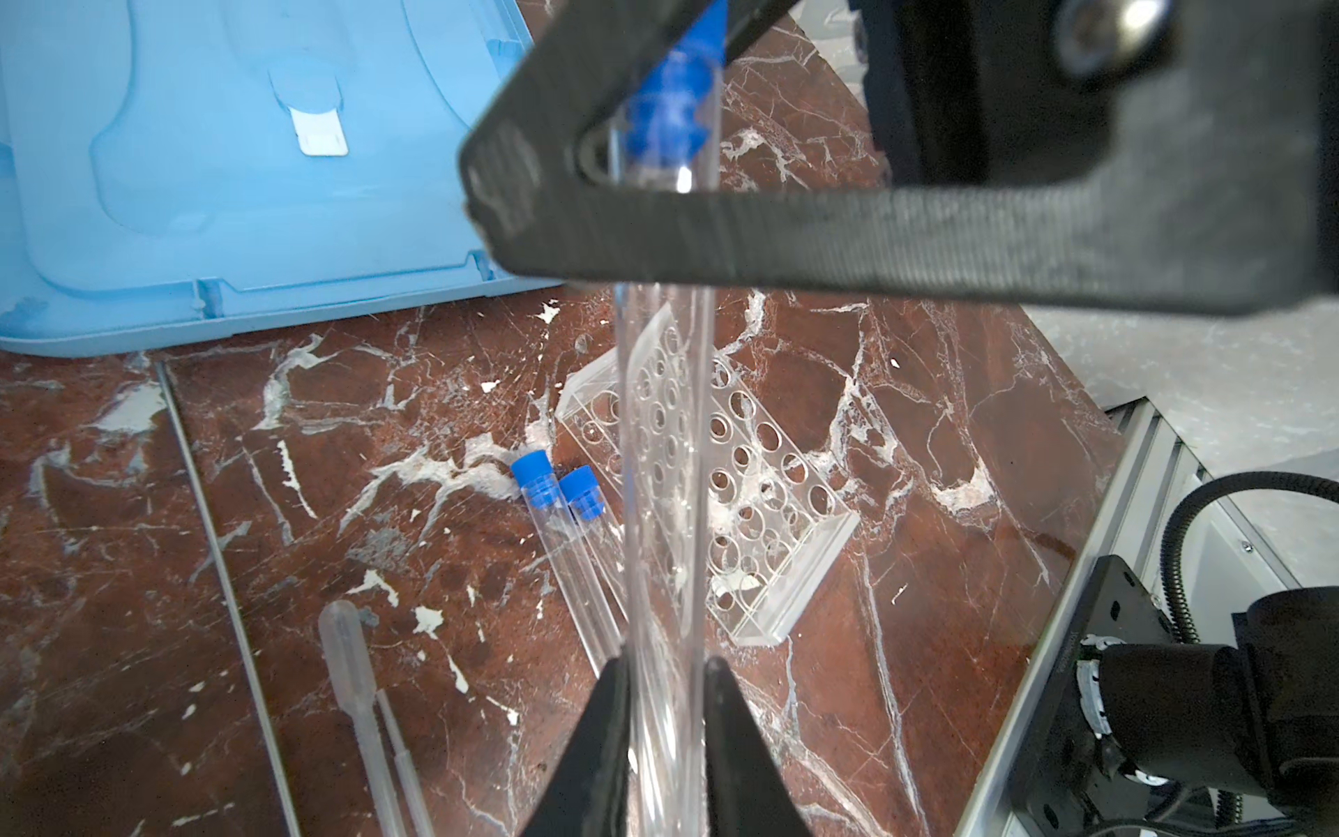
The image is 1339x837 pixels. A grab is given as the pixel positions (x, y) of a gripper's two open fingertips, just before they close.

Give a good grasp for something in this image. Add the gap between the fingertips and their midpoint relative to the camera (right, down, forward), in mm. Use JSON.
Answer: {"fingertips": [[298, 651], [384, 616]], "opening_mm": 26, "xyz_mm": [-114, 70, 164]}

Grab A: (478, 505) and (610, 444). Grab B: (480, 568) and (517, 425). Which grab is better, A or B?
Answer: A

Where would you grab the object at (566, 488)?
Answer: [[543, 530], [570, 452]]

